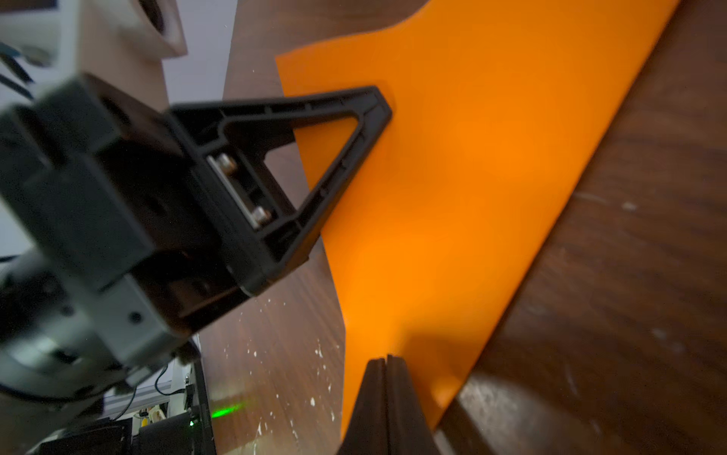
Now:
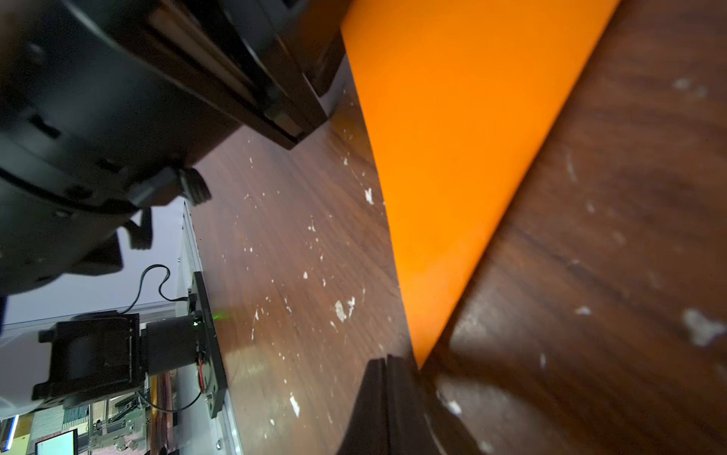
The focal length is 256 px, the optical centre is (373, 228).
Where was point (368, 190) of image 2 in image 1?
hidden
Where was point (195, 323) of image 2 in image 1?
[192, 423]
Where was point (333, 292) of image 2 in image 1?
hidden
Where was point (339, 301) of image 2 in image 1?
hidden
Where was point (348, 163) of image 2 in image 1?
hidden
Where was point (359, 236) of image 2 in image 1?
hidden
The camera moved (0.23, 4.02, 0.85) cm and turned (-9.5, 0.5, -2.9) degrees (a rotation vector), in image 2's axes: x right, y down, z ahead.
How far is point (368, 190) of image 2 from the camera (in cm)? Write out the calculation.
In image 1: hidden, so can't triangulate
Estimated depth: about 11.4 cm
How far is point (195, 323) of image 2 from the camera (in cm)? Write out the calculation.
In image 1: (192, 423)
Lens distortion: small, but non-square pixels can throw off triangulation
Estimated depth: about 34.1 cm
